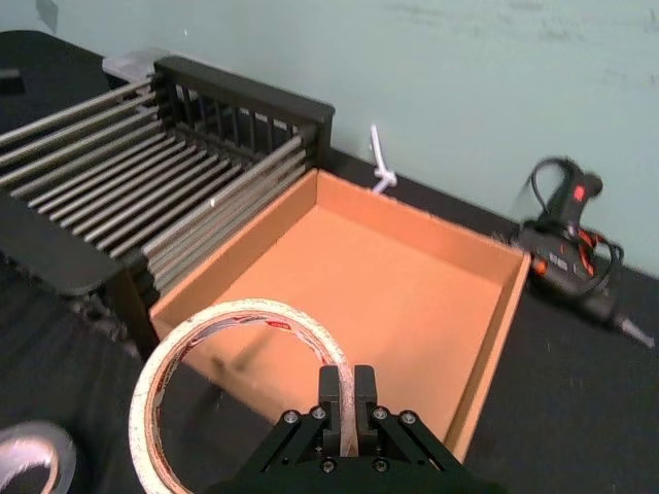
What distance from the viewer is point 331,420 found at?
0.156 m

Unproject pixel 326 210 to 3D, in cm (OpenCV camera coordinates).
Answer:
(-0.5, -4.2, 39.8)

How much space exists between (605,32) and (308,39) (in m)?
0.276

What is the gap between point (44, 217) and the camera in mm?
242

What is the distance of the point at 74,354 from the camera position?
0.901 ft

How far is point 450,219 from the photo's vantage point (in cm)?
40.0

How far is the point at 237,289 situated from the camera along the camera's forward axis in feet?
1.055

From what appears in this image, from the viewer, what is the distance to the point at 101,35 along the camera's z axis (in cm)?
64.9

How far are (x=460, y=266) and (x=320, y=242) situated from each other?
0.124 meters

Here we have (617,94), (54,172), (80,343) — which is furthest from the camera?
(54,172)

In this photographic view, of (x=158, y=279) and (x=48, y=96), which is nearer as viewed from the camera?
(x=158, y=279)

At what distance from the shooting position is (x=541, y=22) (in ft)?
1.026

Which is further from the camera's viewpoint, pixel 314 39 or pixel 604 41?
pixel 314 39

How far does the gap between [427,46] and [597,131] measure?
0.163 m

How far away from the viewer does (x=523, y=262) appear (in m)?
0.307

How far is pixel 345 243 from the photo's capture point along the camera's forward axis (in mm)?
367

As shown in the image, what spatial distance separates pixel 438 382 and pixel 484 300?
90mm

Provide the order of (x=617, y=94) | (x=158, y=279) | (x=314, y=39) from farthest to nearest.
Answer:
(x=314, y=39) → (x=617, y=94) → (x=158, y=279)

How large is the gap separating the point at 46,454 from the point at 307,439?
0.164 metres

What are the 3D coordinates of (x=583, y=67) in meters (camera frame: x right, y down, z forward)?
(0.196, -0.145, 0.313)

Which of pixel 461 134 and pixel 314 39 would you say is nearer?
pixel 461 134

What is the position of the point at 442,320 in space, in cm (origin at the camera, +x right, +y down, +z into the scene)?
(8.4, 5.2, 31.1)

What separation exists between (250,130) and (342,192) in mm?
118
